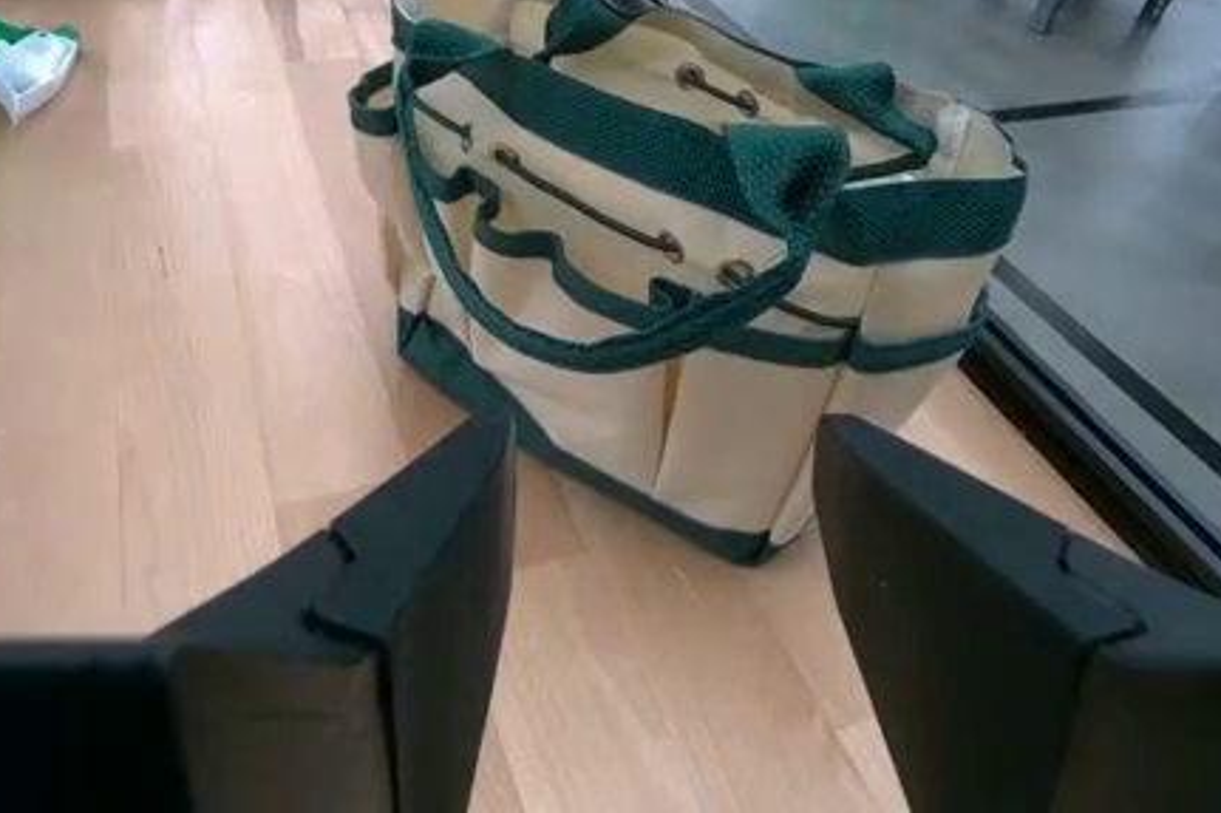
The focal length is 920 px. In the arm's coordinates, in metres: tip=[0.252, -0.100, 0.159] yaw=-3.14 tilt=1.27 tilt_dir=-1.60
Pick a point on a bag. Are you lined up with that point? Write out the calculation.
Bag: pixel (664, 219)
Where the gripper would land if it went straight down: below the picture
Error right in the picture ≈ 0.012 m
Error up in the picture ≈ 0.124 m
Picture right, in the arm's axes = (cos(yaw), sin(yaw)) = (cos(-3.14), sin(-3.14)) = (-1.000, -0.002)
Picture up, in the arm's axes = (-sin(yaw), cos(yaw)) = (0.002, -1.000)
Move = error right · picture right + error up · picture up = 0.012 · (-1.000, -0.002) + 0.124 · (0.002, -1.000) = (-0.012, -0.124) m
Target = tip + move = (0.252, -0.100) + (-0.012, -0.124) = (0.240, -0.224) m
Length of the move = √((-0.012)² + (-0.124)²) = 0.125 m
Lined up (within 0.02 m)? 0.125 ≥ 0.02, so no
